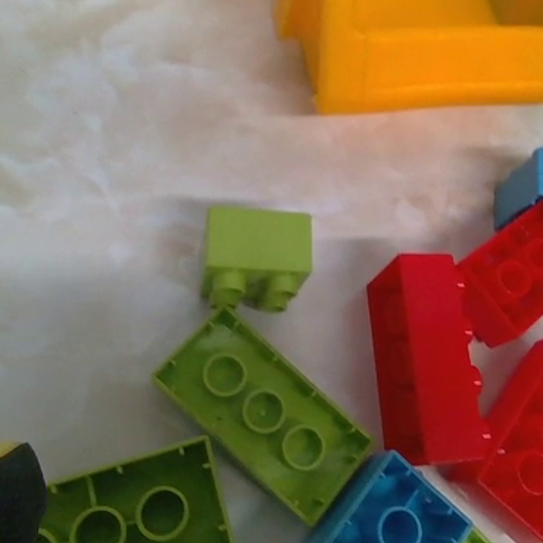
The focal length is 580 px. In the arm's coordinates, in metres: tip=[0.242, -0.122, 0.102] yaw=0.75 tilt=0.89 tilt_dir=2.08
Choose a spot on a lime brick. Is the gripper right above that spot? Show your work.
Lime brick: pixel (262, 414)
Spot straight below the gripper: (239, 491)
Gap right in the picture ≈ 0.004 m
Gap up in the picture ≈ 0.022 m
Picture right, in the arm's axes = (cos(yaw), sin(yaw)) = (cos(0.75), sin(0.75)) = (0.732, 0.682)
Picture up, in the arm's axes = (-sin(yaw), cos(yaw)) = (-0.682, 0.732)
Move = gap right × picture right + gap up × picture up = 0.004 × (0.732, 0.682) + 0.022 × (-0.682, 0.732) = (-0.012, 0.019) m
New position = tip + move = (0.242, -0.122) + (-0.012, 0.019) = (0.230, -0.103) m
Length of the move = √((-0.012)² + 0.019²) = 0.022 m
Lined up (within 0.02 m)? 0.022 ≥ 0.02, so no
